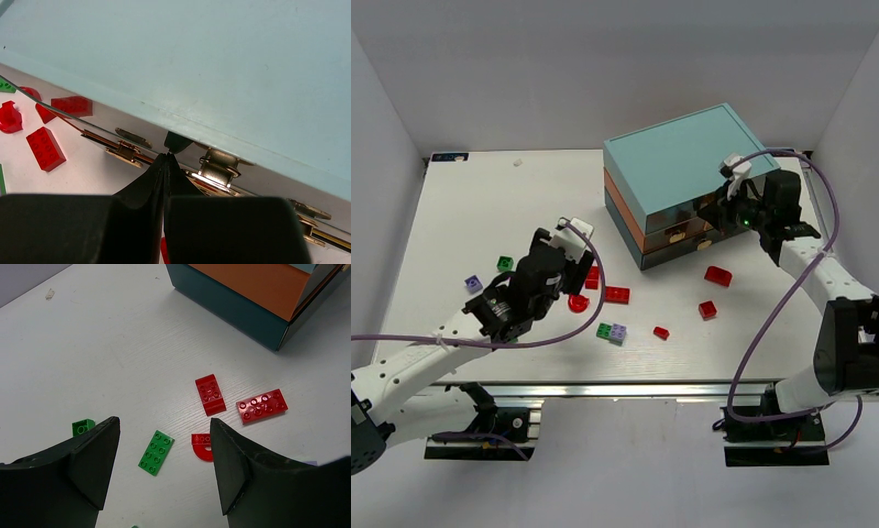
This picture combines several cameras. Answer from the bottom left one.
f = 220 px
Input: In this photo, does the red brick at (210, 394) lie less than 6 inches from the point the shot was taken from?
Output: no
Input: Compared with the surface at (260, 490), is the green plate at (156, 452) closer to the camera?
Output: no
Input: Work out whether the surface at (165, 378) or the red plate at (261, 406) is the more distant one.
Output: the surface at (165, 378)
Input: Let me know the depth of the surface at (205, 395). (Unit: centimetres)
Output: approximately 32.8 centimetres
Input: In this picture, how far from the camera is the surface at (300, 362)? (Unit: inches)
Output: approximately 12.8 inches
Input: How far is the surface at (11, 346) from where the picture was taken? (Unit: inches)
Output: approximately 19.5 inches
